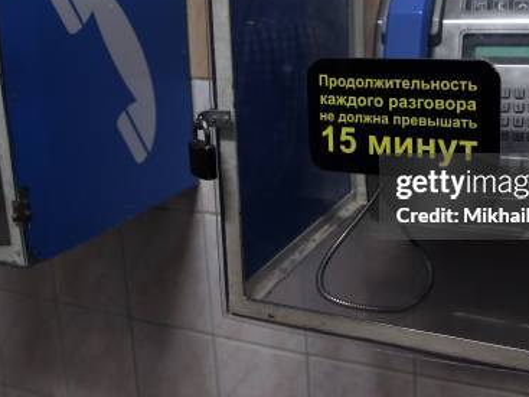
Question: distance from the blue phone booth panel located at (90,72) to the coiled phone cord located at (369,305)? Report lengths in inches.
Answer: approx. 21.3 in

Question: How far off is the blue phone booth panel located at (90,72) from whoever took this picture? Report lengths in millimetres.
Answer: approx. 1408 mm

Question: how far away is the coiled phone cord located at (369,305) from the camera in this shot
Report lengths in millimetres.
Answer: approx. 1251 mm

